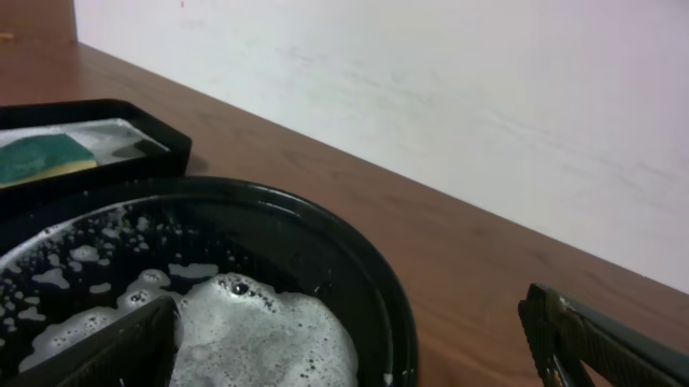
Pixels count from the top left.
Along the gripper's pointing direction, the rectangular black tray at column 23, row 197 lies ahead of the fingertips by 200 mm.
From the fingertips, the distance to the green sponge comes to 420 mm.
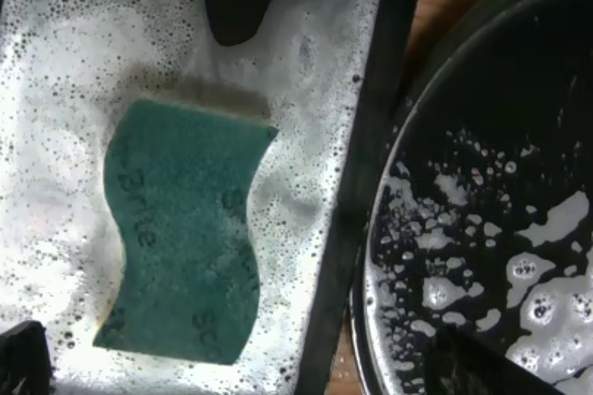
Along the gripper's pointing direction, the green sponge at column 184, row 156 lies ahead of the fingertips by 124 mm.
